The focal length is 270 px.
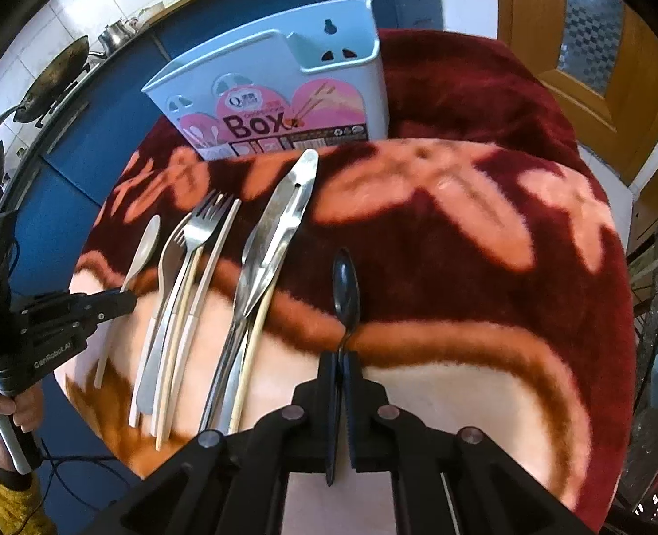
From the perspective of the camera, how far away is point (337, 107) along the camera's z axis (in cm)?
16.8

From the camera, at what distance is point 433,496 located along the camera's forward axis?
3.9 centimetres

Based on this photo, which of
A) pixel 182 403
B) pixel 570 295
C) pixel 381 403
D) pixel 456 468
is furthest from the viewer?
pixel 182 403

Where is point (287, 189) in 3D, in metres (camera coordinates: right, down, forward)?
(-0.026, -0.049, 0.163)

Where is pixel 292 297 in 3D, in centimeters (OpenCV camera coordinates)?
(-2.0, 1.7, 14.9)

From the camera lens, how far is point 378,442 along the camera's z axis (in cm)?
6.4

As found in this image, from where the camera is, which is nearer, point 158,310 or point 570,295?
point 570,295

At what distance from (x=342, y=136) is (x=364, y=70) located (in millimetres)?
61

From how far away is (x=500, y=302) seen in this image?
0.387 feet

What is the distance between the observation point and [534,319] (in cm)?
10.9

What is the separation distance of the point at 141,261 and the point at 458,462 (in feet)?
0.819

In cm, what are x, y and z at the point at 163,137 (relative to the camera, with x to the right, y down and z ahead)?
(-24.4, -19.8, 31.5)

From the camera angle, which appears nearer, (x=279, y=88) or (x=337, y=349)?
(x=337, y=349)

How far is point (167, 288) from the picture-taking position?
0.168 meters

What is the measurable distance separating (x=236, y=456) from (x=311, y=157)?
0.535ft

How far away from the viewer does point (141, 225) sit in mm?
227

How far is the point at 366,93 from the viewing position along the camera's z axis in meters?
0.157

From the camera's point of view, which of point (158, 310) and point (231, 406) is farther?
point (158, 310)

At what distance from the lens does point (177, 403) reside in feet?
0.458

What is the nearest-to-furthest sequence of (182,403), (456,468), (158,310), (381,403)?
(456,468)
(381,403)
(182,403)
(158,310)

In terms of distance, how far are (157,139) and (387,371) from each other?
0.428 m

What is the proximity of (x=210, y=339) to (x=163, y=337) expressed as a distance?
41mm

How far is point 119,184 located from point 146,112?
1.127 ft
